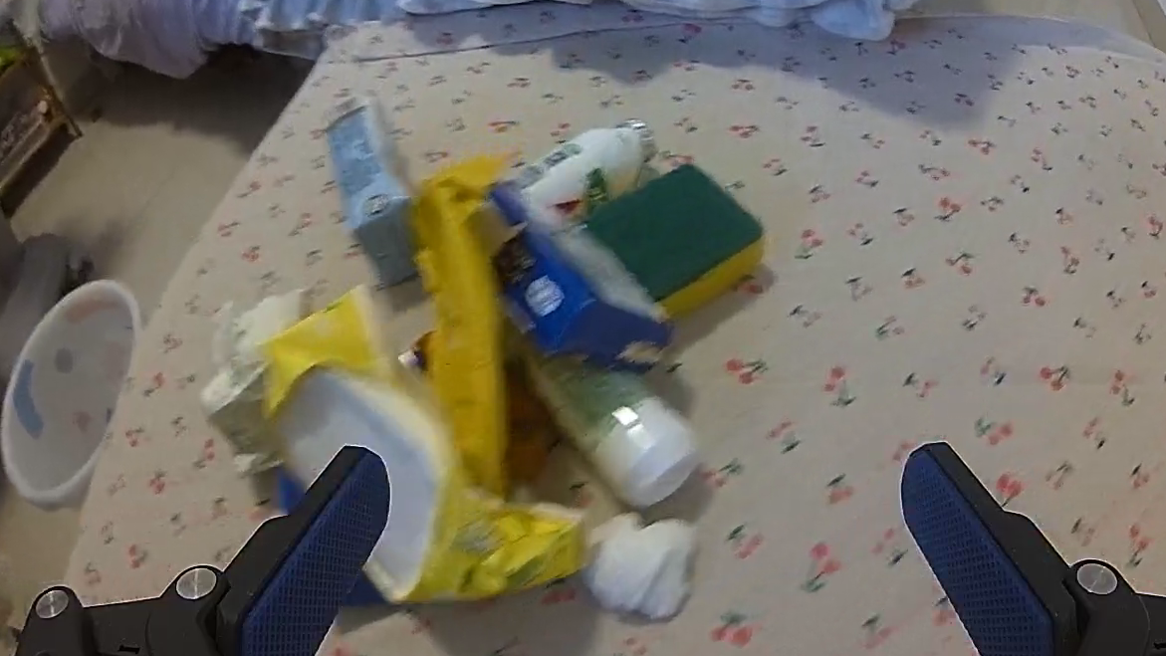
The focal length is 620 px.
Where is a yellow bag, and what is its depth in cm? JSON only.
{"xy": [446, 430], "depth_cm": 17.3}
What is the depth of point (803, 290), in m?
0.287
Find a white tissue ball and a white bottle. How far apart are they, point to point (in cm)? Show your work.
White tissue ball: at (645, 566), depth ≈ 19.9 cm
White bottle: at (619, 422), depth ≈ 22.2 cm
Gap in the image plane ≈ 4.9 cm
Depth gap = 22.2 - 19.9 = 2.3 cm
Total distance = √(gap in the image plane² + depth gap²) = √(4.9² + 2.3²) = 5.4 cm
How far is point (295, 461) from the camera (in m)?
0.186
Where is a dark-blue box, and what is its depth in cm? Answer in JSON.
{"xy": [577, 303], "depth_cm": 20.3}
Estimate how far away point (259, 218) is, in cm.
35.3
